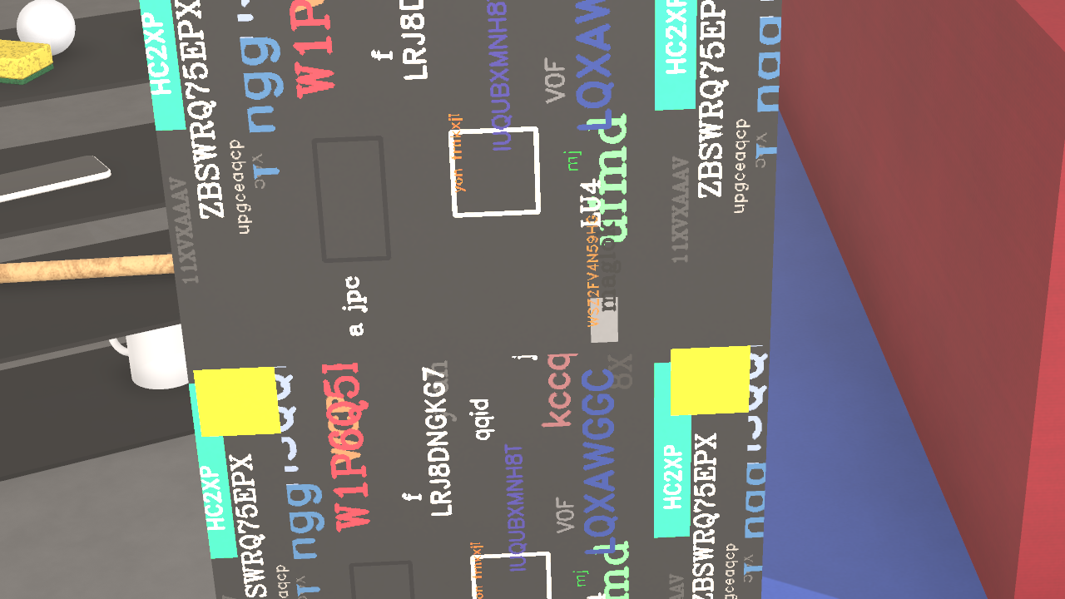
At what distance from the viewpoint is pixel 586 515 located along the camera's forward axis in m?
0.28

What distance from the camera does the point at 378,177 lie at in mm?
257

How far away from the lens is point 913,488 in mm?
396

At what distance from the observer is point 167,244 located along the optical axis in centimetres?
232.1

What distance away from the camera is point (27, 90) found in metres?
1.95

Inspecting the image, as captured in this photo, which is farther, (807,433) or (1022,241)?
(807,433)

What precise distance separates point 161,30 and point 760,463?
4.53 inches

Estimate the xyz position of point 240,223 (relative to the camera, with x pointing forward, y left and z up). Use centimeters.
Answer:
(25.9, 4.3, 1.1)

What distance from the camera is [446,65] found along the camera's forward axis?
9.83 inches

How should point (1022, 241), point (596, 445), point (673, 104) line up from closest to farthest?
point (673, 104), point (596, 445), point (1022, 241)

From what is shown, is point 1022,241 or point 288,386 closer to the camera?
point 288,386

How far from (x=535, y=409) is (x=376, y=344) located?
0.090ft

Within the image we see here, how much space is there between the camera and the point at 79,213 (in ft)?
6.64

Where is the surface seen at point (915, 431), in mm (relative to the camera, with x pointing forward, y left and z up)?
(420, -92, -32)

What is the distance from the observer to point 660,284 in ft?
0.87

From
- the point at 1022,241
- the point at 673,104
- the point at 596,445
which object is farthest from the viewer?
the point at 1022,241

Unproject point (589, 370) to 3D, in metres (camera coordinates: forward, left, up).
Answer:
(0.272, -0.009, -0.011)

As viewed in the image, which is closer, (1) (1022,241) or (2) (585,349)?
(2) (585,349)

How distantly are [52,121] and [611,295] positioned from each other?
3.13 meters

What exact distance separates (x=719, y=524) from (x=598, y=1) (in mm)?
90

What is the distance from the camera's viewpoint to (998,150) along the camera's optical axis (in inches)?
13.36

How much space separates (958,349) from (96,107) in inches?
122.13

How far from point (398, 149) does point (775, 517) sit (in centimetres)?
16.7
